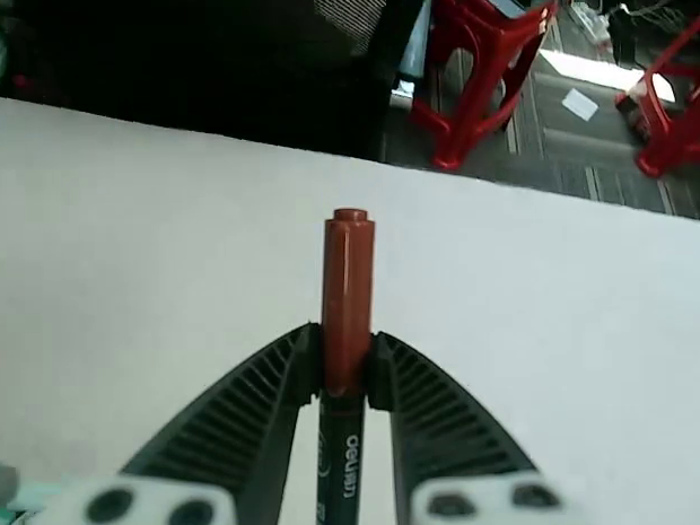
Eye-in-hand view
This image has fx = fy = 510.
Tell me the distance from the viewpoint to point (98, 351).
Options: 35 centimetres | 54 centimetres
35 centimetres
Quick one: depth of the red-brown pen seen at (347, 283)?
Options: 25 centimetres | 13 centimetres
13 centimetres
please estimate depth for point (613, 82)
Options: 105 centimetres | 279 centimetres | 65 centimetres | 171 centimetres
171 centimetres
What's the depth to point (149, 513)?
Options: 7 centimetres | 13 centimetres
7 centimetres
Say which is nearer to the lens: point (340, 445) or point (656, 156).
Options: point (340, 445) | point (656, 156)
point (340, 445)
